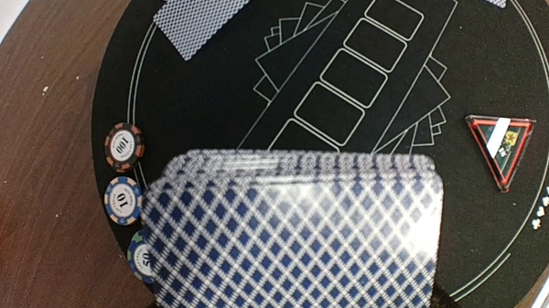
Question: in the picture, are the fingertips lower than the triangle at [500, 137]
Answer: yes

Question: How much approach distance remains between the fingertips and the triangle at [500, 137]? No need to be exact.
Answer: ~13 centimetres

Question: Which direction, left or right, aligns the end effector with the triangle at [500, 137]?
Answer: right

